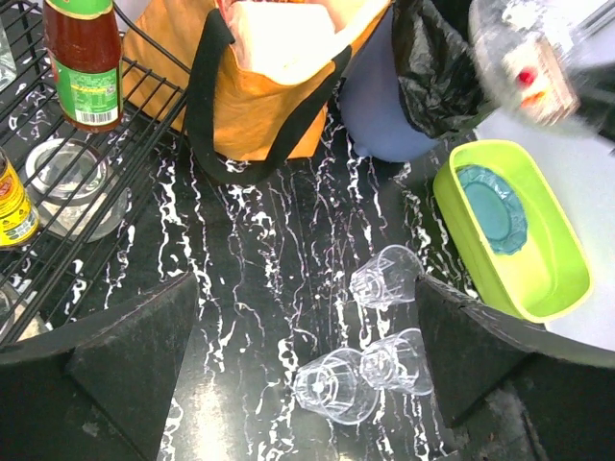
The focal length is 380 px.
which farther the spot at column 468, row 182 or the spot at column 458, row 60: the spot at column 468, row 182
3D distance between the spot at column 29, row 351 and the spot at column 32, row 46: 469 mm
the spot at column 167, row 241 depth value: 496 mm
